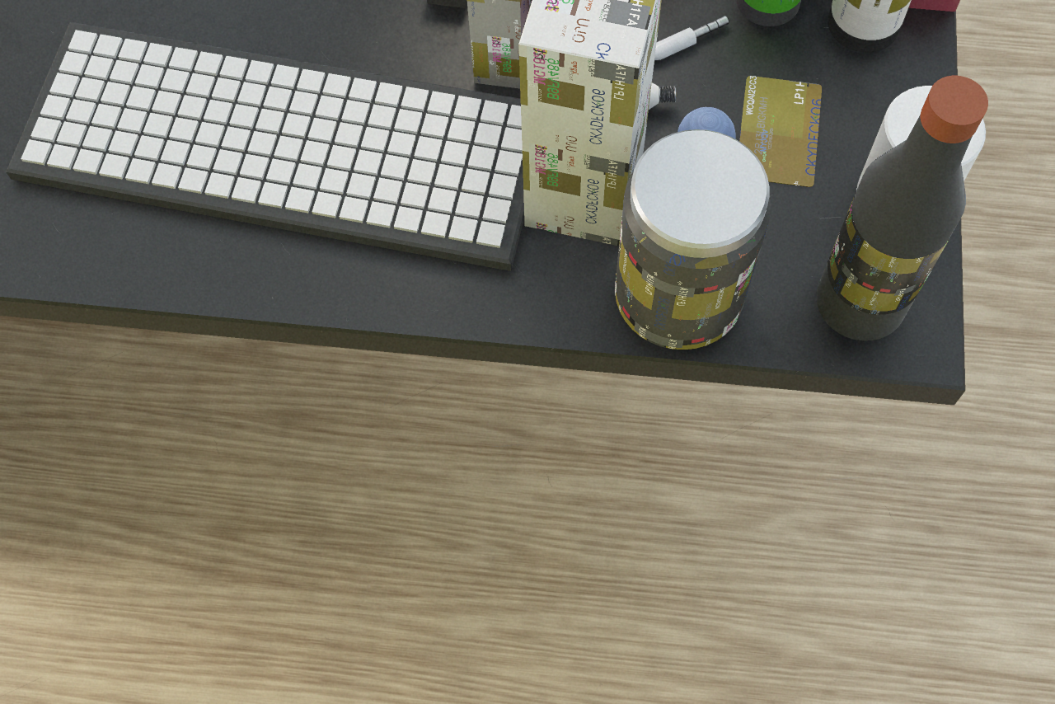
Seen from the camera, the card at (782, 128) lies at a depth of 94.8 cm.
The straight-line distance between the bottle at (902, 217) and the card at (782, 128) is 21.9 cm.
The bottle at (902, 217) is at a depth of 74.7 cm.
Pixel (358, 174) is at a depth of 91.9 cm.
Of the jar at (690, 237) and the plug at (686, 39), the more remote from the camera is the plug.
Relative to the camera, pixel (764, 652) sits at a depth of 149.5 cm.
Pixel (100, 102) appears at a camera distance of 94.9 cm.
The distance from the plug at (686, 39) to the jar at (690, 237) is 26.7 cm.
